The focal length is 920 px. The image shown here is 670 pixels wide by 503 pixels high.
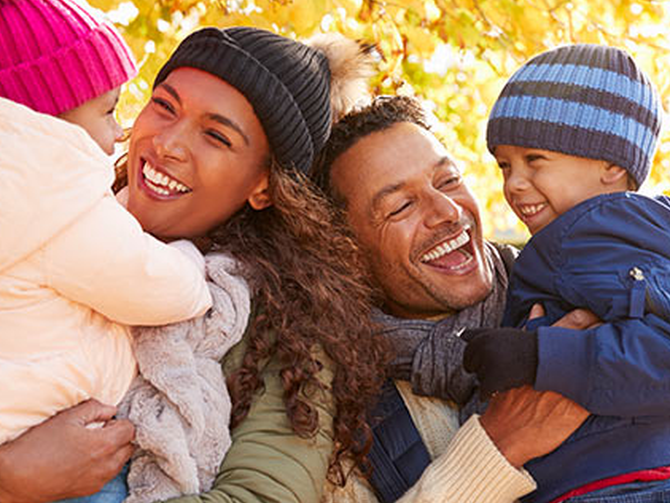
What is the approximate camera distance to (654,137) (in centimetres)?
241

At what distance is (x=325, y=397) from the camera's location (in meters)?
2.17

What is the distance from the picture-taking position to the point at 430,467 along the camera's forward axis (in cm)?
223

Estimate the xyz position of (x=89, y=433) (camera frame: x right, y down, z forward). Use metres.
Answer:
(-0.48, 0.36, 1.81)

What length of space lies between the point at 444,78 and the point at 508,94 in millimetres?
3161

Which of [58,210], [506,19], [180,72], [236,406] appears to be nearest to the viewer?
[58,210]

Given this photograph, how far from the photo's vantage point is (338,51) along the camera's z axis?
8.67 feet

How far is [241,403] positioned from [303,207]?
60 centimetres

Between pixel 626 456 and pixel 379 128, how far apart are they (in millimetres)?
1217

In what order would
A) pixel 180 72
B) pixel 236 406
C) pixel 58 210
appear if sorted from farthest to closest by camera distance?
1. pixel 180 72
2. pixel 236 406
3. pixel 58 210

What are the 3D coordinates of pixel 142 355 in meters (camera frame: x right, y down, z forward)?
(-0.41, 0.22, 1.96)

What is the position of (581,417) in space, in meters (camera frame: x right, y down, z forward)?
(0.57, 0.39, 2.15)

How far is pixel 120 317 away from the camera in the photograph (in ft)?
5.98

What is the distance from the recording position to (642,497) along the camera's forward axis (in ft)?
6.83

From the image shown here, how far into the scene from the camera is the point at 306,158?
2505 mm

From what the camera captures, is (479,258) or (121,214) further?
(479,258)

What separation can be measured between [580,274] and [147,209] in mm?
1082

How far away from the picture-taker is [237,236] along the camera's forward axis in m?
2.41

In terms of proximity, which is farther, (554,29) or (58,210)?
(554,29)

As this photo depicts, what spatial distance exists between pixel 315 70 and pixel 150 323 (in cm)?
98

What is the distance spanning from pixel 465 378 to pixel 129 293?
1.04 metres

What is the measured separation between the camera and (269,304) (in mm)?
2197

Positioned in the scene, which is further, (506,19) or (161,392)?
(506,19)
